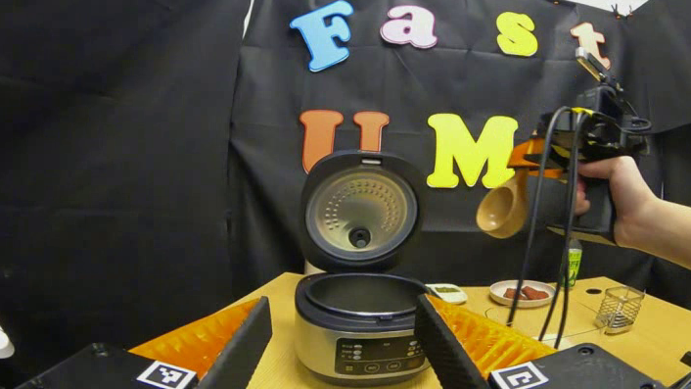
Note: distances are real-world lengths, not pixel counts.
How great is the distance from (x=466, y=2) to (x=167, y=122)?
1.205 meters

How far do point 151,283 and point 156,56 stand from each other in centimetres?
77.2

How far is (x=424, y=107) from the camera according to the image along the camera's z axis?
1012 millimetres

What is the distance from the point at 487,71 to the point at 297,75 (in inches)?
27.88

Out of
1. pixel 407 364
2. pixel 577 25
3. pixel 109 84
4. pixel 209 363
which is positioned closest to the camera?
pixel 209 363

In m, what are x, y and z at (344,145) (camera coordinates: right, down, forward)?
(-0.005, -0.189, 1.052)

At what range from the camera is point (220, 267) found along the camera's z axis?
3.432ft

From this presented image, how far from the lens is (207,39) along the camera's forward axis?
2.892 ft

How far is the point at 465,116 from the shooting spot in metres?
0.986

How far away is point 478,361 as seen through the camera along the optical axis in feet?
0.284

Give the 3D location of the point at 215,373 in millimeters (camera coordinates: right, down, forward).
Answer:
(-42, 67, 79)

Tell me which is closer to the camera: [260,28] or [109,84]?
[109,84]

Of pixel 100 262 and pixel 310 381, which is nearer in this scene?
pixel 310 381

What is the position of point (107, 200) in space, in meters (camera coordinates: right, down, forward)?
(-0.635, 0.036, 0.656)

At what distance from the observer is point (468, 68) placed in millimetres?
970

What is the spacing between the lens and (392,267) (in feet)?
1.888

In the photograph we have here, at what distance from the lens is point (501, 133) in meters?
0.960

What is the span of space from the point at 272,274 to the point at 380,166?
802 mm

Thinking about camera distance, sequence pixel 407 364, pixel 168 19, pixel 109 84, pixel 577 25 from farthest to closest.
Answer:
pixel 577 25 → pixel 168 19 → pixel 109 84 → pixel 407 364

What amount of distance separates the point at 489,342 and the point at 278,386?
0.378 m

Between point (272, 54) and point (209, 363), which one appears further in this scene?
point (272, 54)

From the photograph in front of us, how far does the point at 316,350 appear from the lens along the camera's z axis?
1.149 ft

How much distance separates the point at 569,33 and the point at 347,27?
3.014ft
